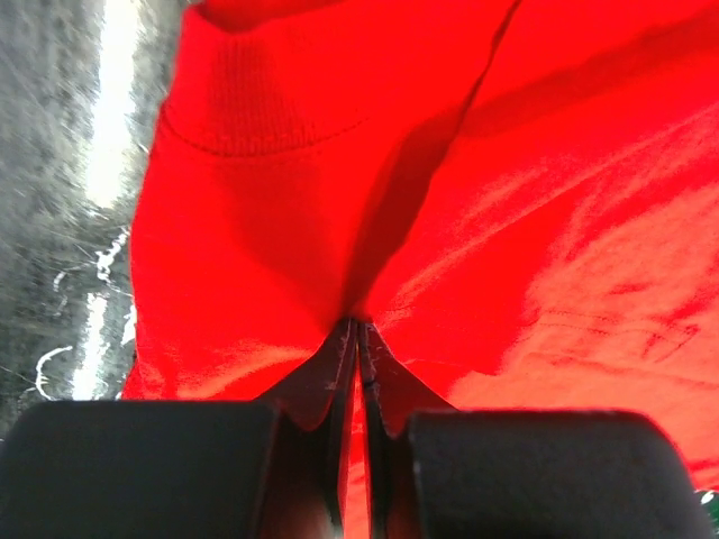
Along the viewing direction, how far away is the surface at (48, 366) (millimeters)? 138 millimeters.
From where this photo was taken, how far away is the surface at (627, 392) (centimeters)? 22.2 centimeters.
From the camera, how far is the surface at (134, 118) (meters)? 0.096 meters.
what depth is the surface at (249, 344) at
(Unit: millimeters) 140 millimeters.
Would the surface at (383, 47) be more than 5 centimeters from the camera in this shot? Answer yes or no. Yes.
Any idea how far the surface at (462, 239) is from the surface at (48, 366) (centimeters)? 13.6 centimeters.
